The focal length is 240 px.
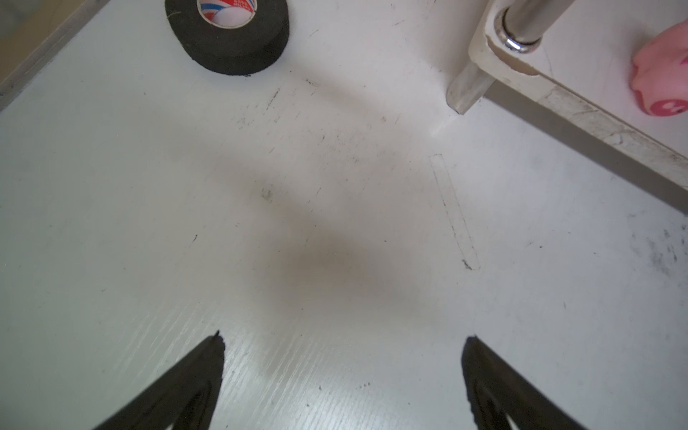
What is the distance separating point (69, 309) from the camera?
0.147 m

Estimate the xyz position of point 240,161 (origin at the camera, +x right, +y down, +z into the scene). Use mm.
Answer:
(-75, -36, 178)

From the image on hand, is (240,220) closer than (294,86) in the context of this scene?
Yes

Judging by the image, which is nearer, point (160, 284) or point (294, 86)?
point (160, 284)

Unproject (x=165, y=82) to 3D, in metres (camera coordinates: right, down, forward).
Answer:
(-0.135, -0.094, 0.183)

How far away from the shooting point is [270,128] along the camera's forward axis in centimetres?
18.5

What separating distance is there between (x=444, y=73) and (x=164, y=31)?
0.773 ft

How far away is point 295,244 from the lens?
17.1 centimetres

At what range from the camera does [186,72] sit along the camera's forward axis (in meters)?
0.186

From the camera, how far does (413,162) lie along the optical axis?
0.194 metres

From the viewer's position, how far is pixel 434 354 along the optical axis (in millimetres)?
167

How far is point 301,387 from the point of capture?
153 millimetres

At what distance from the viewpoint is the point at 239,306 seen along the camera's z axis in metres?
0.159

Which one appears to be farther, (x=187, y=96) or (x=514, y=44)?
(x=187, y=96)

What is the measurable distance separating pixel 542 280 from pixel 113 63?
14.34 inches

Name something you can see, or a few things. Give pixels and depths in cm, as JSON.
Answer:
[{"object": "black tape roll", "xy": [226, 37], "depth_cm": 17.6}]

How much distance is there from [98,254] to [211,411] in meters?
0.136

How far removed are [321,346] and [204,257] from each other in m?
0.096
